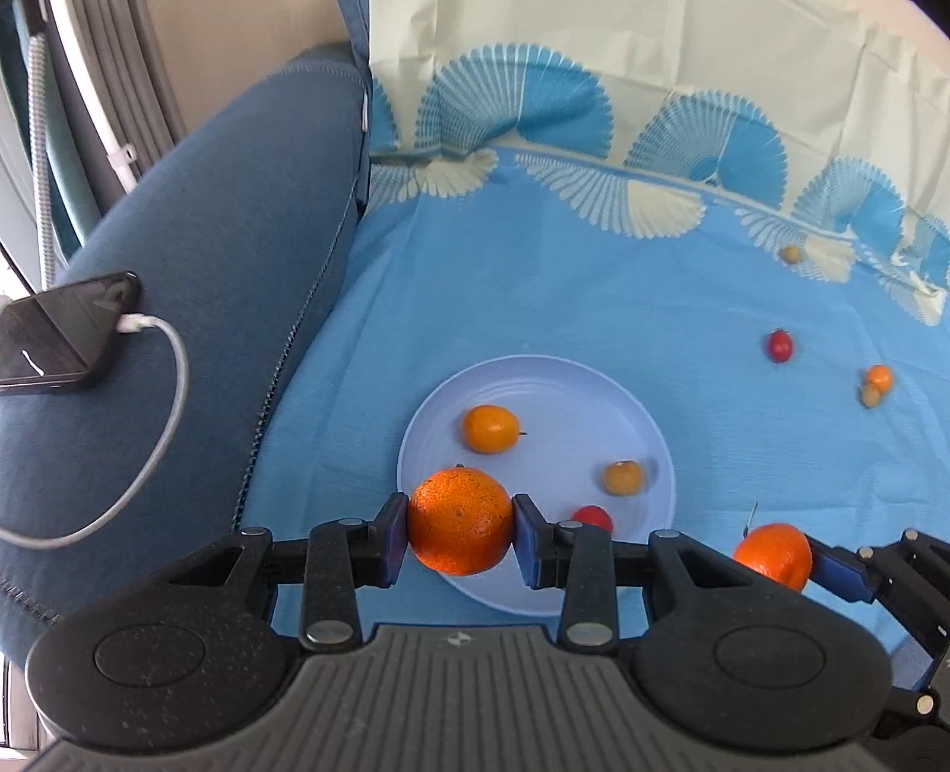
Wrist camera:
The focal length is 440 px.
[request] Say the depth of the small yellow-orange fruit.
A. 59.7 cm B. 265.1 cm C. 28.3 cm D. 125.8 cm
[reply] C.
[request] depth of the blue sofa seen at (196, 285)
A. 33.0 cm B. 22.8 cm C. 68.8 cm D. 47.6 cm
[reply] B.
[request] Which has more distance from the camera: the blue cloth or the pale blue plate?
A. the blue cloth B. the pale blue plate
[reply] A.
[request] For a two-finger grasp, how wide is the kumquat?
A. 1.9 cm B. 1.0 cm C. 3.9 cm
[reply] C.
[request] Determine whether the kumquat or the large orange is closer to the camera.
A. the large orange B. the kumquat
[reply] A.
